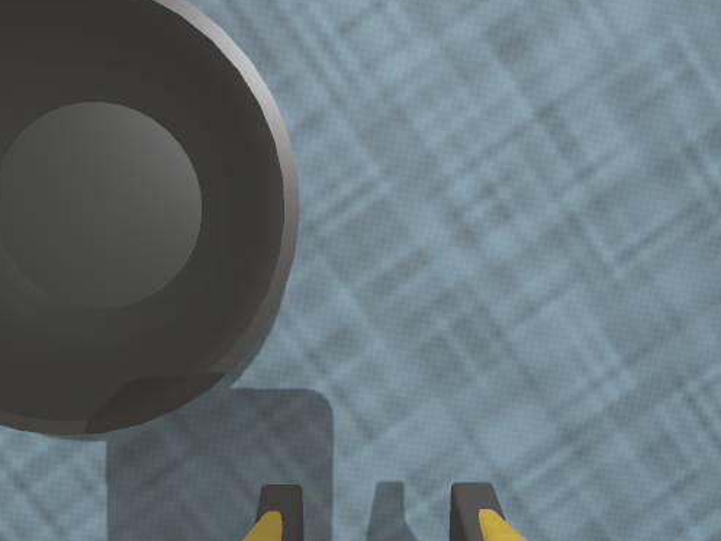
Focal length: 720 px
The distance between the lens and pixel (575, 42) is 178 millimetres.
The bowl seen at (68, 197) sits 165 millimetres from the camera.
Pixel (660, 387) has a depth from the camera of 188 millimetres.
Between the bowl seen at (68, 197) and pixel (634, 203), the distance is 138 millimetres.
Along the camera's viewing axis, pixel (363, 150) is 175 millimetres out.
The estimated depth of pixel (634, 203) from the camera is 183 millimetres.
